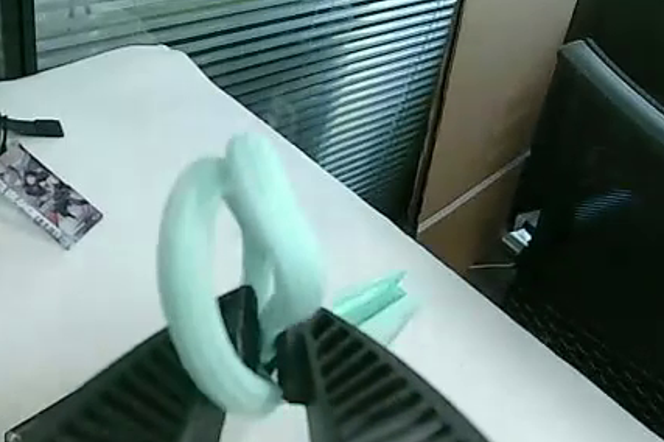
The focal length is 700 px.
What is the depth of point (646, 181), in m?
0.59
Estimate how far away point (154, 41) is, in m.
0.88
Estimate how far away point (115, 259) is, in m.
0.56
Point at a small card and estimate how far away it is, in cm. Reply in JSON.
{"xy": [19, 175], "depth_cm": 57.5}
